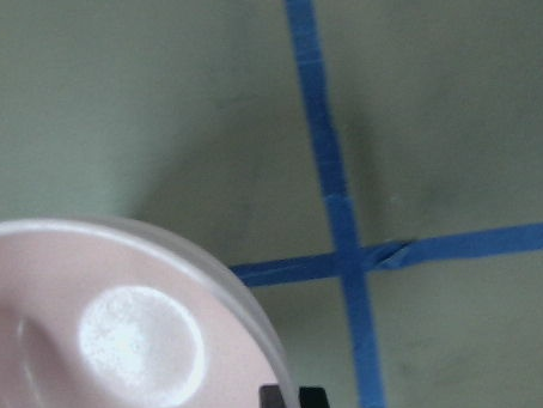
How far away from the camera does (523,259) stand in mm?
205

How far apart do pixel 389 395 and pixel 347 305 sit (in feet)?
0.14

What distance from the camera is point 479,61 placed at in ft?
0.64

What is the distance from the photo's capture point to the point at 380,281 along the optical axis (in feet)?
0.70

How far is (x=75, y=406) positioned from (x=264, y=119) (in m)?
0.12

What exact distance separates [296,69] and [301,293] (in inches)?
3.36

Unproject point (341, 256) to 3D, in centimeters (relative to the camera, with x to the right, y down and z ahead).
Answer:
(2.7, 2.0, 21.4)

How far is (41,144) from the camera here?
0.727 feet

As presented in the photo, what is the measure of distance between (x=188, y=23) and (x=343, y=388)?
0.15 metres

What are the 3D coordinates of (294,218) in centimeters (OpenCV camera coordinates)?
(0.9, 0.6, 21.3)

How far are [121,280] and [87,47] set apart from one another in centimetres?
9.5

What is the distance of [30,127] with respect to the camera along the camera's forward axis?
8.70 inches

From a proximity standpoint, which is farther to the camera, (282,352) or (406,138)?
(406,138)

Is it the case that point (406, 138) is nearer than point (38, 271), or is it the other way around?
point (38, 271)

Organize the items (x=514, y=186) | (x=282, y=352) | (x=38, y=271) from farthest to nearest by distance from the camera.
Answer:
1. (x=514, y=186)
2. (x=38, y=271)
3. (x=282, y=352)

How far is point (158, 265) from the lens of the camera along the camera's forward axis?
0.17 meters

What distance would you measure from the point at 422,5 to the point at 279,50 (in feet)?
0.17

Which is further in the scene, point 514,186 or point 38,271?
point 514,186

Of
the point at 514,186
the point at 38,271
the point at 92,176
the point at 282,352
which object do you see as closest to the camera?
the point at 282,352

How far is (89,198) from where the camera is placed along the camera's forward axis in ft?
0.73

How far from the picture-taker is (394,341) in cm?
21.7

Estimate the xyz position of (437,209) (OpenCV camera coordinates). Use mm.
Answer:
(60, 2, 206)

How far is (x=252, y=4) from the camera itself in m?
0.20
